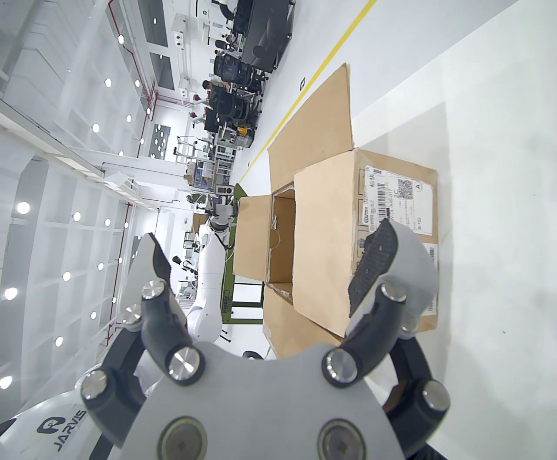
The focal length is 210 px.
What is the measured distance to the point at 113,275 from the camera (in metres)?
6.45

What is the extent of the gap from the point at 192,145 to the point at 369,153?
21.944 ft

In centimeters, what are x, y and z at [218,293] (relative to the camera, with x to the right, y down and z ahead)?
(-16.7, 23.1, 66.4)

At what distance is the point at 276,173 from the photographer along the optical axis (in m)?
0.50

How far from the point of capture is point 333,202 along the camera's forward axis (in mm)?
279

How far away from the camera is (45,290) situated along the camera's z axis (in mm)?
4102

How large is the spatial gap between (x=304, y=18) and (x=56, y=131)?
4833 millimetres

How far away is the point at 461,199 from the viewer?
266 millimetres

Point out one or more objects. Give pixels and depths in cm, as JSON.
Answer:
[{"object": "box", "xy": [391, 196], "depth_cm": 26.8}]

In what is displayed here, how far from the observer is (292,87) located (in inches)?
108.50

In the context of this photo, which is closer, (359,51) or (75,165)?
(359,51)

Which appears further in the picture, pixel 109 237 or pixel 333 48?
pixel 109 237

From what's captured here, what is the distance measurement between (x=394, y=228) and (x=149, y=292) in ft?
0.34

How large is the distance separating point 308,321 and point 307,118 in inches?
12.92

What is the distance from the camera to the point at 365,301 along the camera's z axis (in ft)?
0.25

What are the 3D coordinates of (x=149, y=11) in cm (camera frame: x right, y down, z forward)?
(-290.2, -506.0, 453.5)

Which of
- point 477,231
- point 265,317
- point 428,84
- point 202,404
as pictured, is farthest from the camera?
point 265,317

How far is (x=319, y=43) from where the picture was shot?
211.3 centimetres
